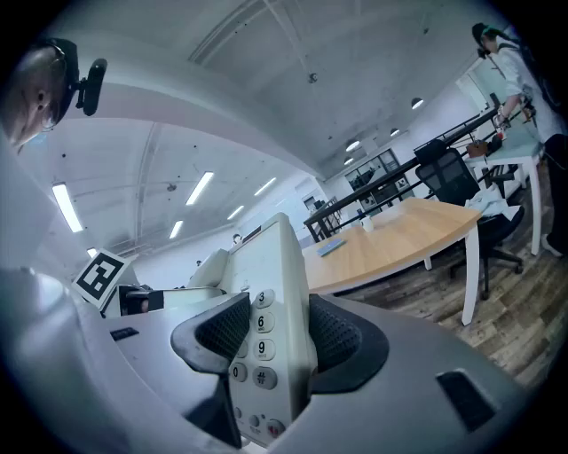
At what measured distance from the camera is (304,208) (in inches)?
215.75

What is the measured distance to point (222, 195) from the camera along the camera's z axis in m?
4.892

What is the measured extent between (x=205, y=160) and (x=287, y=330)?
3.942m

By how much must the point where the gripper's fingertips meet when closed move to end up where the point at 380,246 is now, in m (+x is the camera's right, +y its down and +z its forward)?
(0.511, 0.047, 0.493)

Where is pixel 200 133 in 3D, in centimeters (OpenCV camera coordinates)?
(-169.5, -194.3, 217.6)

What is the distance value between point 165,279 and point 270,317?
5747 millimetres

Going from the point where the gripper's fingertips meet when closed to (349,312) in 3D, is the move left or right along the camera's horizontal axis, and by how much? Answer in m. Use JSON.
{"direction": "right", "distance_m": 0.043}

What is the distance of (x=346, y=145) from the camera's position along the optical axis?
12.203 ft

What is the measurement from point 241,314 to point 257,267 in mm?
44

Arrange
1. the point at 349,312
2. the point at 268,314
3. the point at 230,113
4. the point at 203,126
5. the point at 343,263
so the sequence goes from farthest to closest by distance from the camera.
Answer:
the point at 230,113 → the point at 203,126 → the point at 343,263 → the point at 268,314 → the point at 349,312

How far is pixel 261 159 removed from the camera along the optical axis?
4.273m

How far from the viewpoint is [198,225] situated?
5.266m

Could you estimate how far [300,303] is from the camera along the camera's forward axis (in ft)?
0.289

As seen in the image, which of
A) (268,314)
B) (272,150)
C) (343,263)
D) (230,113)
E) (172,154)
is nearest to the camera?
(268,314)

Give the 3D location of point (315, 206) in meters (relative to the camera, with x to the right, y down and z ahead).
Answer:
(1.351, -0.873, 5.358)

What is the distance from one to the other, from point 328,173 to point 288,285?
6.699m

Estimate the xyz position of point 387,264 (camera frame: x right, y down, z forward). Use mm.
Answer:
(422, 150, 449)

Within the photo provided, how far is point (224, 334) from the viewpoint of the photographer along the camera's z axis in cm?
6.5

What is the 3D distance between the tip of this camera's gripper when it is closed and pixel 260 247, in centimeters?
4.4

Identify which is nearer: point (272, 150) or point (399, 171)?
point (399, 171)

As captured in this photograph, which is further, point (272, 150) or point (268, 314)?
point (272, 150)

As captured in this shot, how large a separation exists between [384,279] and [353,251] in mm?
917

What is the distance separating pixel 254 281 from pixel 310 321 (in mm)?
58

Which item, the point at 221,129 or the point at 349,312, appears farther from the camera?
the point at 221,129

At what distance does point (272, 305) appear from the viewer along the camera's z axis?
93 millimetres

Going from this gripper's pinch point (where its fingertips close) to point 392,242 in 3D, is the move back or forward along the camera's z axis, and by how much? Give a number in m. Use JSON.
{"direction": "forward", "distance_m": 0.450}

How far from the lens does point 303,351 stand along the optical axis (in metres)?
0.065
